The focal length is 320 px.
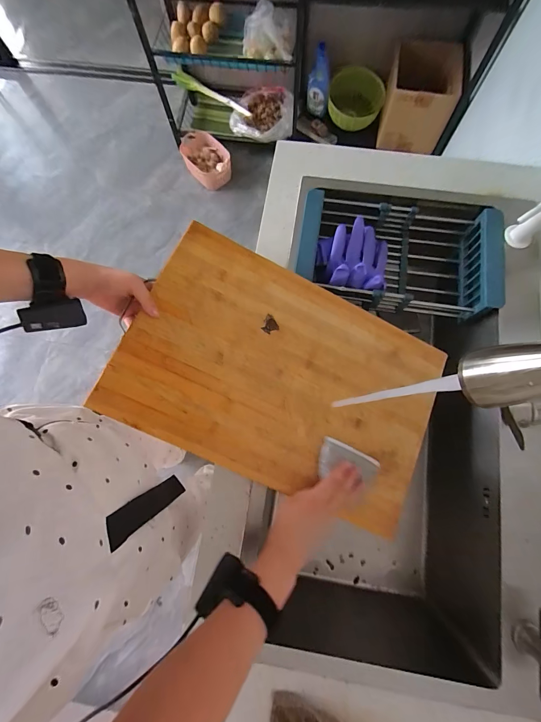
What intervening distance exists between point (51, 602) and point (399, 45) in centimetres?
172.8

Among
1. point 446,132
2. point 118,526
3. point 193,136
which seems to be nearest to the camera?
point 118,526

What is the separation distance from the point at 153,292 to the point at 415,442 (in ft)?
1.535

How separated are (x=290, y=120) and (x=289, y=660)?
68.15 inches

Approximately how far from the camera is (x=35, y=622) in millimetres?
179

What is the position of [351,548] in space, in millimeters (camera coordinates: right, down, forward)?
(162, 372, 633)

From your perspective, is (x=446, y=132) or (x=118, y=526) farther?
(x=446, y=132)

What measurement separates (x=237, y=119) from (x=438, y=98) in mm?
805

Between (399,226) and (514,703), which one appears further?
(399,226)

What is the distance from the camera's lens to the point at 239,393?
1.528ft

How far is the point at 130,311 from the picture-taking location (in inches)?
19.01

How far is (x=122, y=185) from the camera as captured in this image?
1.488 meters

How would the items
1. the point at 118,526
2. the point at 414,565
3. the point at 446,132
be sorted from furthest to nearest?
1. the point at 446,132
2. the point at 414,565
3. the point at 118,526

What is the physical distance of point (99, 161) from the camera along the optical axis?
150.0cm

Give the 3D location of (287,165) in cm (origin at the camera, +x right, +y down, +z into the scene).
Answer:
(3.1, -36.6, 59.9)

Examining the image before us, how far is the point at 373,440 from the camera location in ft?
1.621

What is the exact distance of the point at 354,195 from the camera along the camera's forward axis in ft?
1.960

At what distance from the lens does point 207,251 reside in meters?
0.492

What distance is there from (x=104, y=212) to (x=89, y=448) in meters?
1.477

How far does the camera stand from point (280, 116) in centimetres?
142.6

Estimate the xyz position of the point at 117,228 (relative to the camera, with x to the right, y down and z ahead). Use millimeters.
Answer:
(-706, -611, 1470)

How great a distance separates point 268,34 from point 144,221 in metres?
0.822
